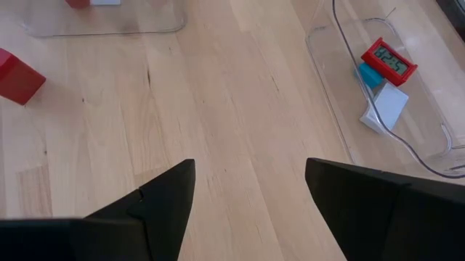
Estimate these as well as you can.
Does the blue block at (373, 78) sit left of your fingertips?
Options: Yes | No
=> No
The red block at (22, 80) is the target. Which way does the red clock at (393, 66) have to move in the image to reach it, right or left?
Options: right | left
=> left
